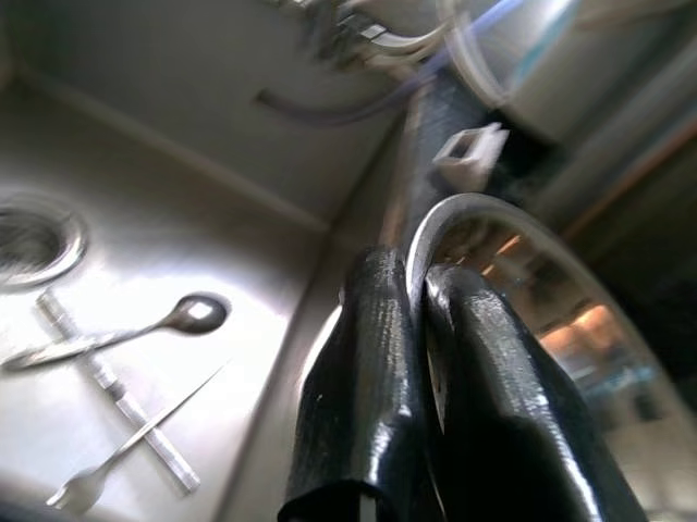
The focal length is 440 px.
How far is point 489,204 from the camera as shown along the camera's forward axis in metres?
0.165

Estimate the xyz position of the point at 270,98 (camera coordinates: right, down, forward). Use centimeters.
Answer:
(-8.9, -17.3, 47.9)

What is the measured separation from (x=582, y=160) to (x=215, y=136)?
408mm

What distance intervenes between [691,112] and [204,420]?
1.328 ft

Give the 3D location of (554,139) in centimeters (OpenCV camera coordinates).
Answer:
(17.1, -9.7, 36.4)

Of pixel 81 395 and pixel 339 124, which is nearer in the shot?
pixel 81 395

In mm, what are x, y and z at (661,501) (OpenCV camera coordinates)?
(106, 85, 149)

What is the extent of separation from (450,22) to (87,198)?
39.5 cm

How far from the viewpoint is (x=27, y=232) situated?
409mm

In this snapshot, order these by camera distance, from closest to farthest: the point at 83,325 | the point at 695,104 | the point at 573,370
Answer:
the point at 573,370 → the point at 695,104 → the point at 83,325

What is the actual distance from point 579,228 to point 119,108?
0.525 m

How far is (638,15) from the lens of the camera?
0.291m

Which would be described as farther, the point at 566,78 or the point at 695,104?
the point at 566,78

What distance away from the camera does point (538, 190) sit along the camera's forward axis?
1.033 ft

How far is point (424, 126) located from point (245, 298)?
0.255m

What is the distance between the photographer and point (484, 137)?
31.9cm

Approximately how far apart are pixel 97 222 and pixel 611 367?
46.2 centimetres

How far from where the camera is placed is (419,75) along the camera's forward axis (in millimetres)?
399

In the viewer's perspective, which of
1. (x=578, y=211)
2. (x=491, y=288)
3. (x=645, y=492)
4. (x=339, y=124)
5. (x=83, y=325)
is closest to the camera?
(x=491, y=288)

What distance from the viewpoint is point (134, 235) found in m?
0.456

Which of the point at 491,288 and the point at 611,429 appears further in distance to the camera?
the point at 611,429

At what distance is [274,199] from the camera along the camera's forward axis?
0.568 meters

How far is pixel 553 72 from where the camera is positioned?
0.340m
